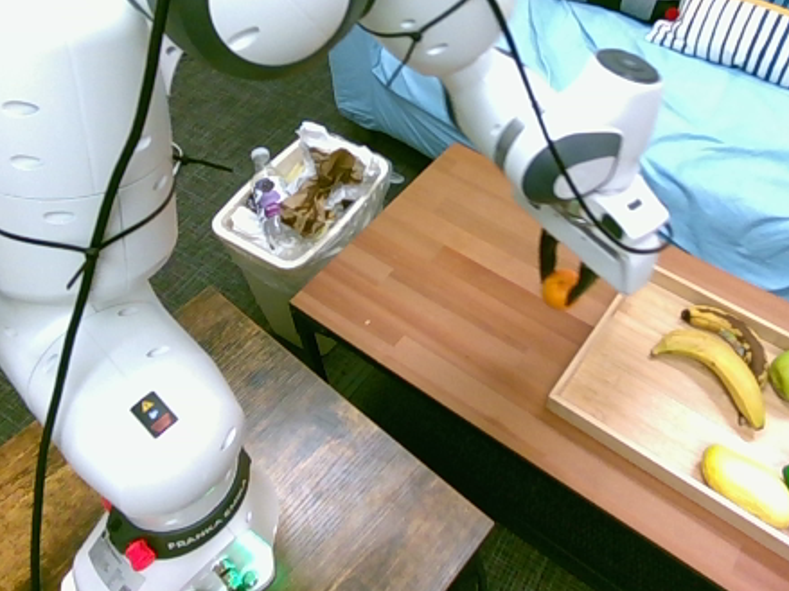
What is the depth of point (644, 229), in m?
0.772
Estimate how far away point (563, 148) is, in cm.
67.5
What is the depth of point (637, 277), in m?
0.805
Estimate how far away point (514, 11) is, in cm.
51.7
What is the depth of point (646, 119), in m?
0.718
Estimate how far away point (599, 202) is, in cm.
77.7
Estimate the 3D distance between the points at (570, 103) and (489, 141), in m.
0.089
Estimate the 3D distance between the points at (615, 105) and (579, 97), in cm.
3.5
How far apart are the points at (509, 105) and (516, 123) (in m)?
0.023
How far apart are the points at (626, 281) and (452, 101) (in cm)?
28.3
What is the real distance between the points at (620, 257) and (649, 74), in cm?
21.3
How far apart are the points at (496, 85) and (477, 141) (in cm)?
6.1
